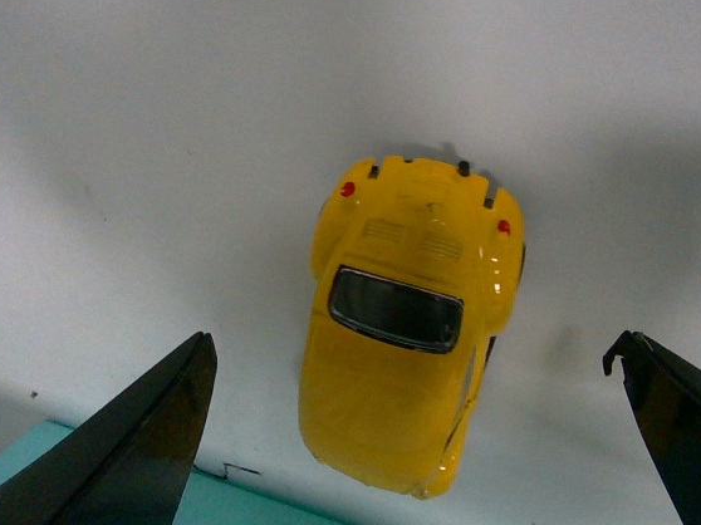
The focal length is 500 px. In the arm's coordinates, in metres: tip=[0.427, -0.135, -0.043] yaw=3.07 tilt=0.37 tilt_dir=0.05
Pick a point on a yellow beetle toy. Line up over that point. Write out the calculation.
Yellow beetle toy: pixel (405, 351)
Going straight down, the gripper lands at: (407, 335)
Error right in the picture ≈ 0.002 m
Error up in the picture ≈ 0.002 m
Picture right, in the arm's axes = (cos(yaw), sin(yaw)) = (cos(3.07), sin(3.07)) = (-0.997, 0.072)
Picture up, in the arm's axes = (-sin(yaw), cos(yaw)) = (-0.072, -0.997)
Move = error right × picture right + error up × picture up = 0.002 × (-0.997, 0.072) + 0.002 × (-0.072, -0.997) = (-0.002, -0.002) m
Goal = tip + move = (0.427, -0.135) + (-0.002, -0.002) = (0.425, -0.137) m
Distance to move = √((-0.002)² + (-0.002)²) = 0.003 m
Lined up to begin with (within 0.02 m)? 0.003 < 0.02, so yes
